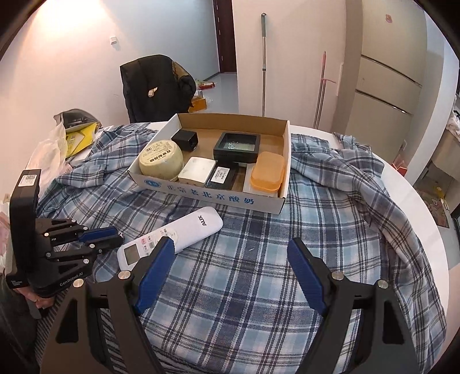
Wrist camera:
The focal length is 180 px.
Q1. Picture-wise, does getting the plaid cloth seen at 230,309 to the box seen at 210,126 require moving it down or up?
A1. Up.

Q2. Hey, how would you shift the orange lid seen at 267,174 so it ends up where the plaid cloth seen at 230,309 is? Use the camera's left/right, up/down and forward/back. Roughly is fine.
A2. Left: 0.05 m; down: 0.14 m; back: 0.07 m.

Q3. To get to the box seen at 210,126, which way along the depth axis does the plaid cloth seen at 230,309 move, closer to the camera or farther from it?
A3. Farther.

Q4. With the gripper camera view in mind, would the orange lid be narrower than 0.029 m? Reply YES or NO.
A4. NO.

